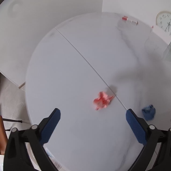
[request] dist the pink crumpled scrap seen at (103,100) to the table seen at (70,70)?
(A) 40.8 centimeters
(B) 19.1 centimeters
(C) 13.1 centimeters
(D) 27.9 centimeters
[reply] (C) 13.1 centimeters
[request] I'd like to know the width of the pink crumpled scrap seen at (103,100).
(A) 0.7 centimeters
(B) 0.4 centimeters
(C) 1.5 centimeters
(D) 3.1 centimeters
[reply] (D) 3.1 centimeters
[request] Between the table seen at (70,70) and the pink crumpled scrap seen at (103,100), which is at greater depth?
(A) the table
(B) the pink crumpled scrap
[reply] (A) the table
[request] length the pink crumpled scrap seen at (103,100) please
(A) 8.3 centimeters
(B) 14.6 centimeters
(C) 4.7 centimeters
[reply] (C) 4.7 centimeters
